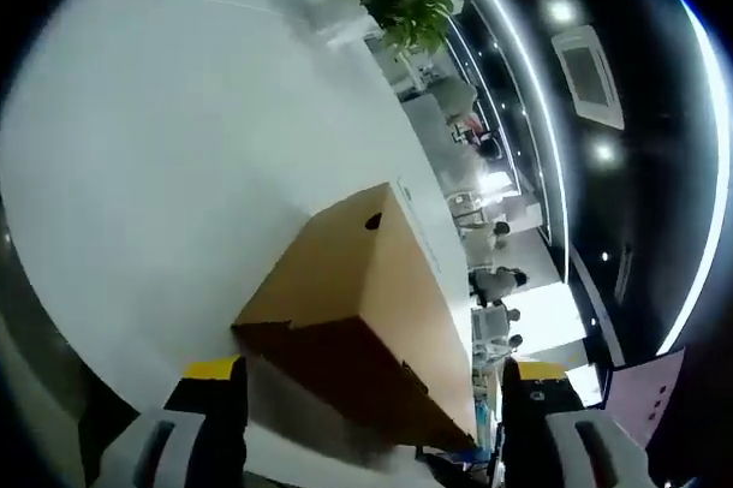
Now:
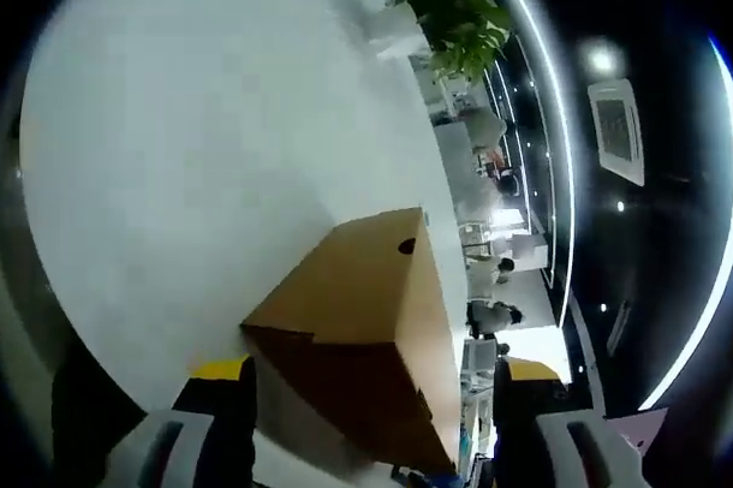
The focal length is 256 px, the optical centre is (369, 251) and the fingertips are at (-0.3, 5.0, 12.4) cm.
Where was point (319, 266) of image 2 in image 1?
[297, 257]
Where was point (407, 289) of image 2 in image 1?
[375, 263]
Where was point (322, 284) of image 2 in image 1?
[300, 273]
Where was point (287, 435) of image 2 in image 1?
[305, 432]
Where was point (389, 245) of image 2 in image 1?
[358, 224]
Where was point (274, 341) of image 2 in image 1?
[266, 340]
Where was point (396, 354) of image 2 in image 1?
[366, 327]
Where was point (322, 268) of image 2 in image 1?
[300, 258]
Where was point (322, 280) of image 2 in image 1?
[300, 270]
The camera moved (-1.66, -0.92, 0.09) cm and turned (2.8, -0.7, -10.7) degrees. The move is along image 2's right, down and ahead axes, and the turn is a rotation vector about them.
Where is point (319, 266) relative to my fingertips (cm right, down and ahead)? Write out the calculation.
Match in image 1: (297, 257)
Lens distortion: too large to triangulate
Depth by eye ≈ 19.1 cm
Right of the camera = (x - centre x) * depth / focal length = (319 - 369) * 19.1 / 256 = -3.7 cm
Down from the camera = (y - centre y) * depth / focal length = (266 - 251) * 19.1 / 256 = 1.1 cm
Offset = (right, down, depth) - fingertips = (-3.7, 1.1, 19.1) - (-0.3, 5.0, 12.4) = (-3.4, -3.9, 6.7) cm
If I closed now, would that point be between the fingertips? no
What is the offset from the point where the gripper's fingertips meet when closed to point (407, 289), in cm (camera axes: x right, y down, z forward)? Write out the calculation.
Match in image 1: (375, 263)
Lens distortion: small
Corrected for the turn = (375, 263) rotated by (-2.8, 0.7, 10.7) degrees = (375, 277)
Shift in x = 375 - 407 = -32 px
Pixels from centre = 375 - 369 = 6 px
Depth = (focal length * move right - pixels from centre * move ahead) / shift = (256 * (-1.66) - 6 * 0.09) / (-32) = (-424.96 - 0.54) / (-32) = -425.5 / (-32) = 13.3 cm
Right of the camera = (x - centre x) * depth / focal length = (407 - 369) * 13.3 / 256 = 2.0 cm
Down from the camera = (y - centre y) * depth / focal length = (289 - 251) * 13.3 / 256 = 2.0 cm
Offset = (right, down, depth) - fingertips = (2.0, 2.0, 13.3) - (-0.3, 5.0, 12.4) = (2.3, -3.0, 0.9) cm
If I closed now, would that point be between the fingertips? no
